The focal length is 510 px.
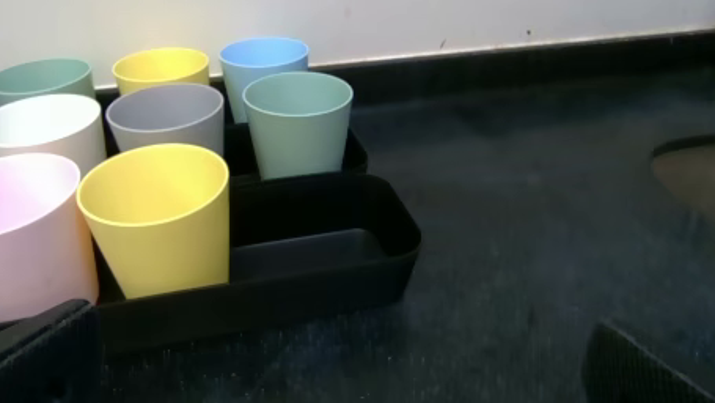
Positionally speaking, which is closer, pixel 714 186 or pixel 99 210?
pixel 99 210

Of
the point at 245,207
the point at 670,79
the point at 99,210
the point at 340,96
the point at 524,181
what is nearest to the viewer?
the point at 99,210

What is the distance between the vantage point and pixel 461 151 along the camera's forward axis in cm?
45.4

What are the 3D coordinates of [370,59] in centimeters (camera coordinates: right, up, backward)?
(1.2, 14.0, -50.0)

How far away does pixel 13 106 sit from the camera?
314 millimetres

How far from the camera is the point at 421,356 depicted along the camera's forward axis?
0.272 meters

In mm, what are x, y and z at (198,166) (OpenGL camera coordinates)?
(-87, 19, -271)

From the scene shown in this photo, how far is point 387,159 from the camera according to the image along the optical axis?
1.429 ft

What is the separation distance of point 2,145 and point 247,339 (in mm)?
179

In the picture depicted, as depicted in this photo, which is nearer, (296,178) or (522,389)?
(522,389)

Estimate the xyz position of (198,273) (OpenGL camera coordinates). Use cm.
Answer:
(-7.9, -3.5, -24.9)

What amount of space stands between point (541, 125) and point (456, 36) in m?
0.121

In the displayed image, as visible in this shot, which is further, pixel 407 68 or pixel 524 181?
pixel 407 68

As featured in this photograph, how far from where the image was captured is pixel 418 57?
0.511m

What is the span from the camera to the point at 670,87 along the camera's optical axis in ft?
1.926

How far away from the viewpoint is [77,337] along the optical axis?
95 millimetres

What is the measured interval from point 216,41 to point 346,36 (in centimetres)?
12.2

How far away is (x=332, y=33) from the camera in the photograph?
0.473 meters

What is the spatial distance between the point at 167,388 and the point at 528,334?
0.193 meters

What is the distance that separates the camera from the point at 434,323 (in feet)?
0.956

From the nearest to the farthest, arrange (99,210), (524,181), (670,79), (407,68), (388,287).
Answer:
1. (99,210)
2. (388,287)
3. (524,181)
4. (407,68)
5. (670,79)

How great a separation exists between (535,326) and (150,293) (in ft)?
0.680

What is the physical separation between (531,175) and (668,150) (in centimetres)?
15.0
